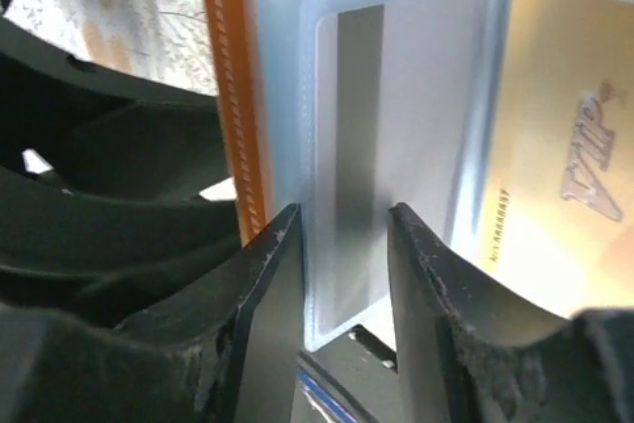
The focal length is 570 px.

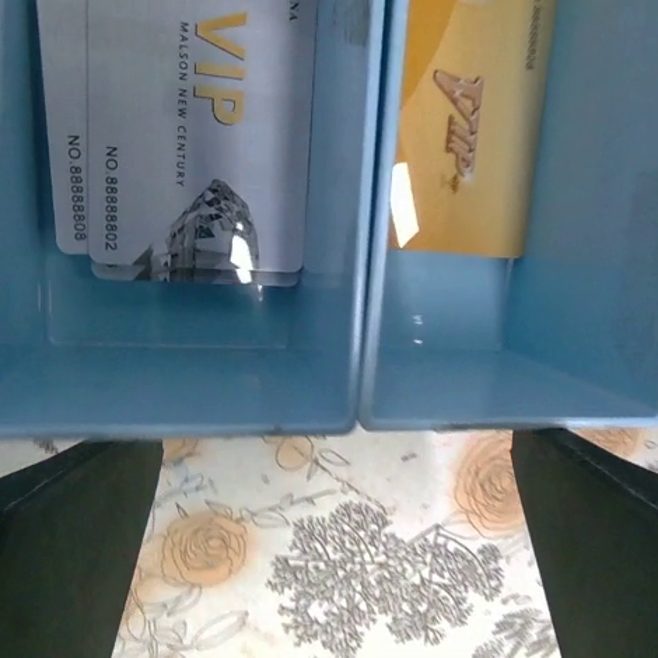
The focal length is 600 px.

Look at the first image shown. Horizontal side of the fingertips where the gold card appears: right
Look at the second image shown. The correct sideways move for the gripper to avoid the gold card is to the left.
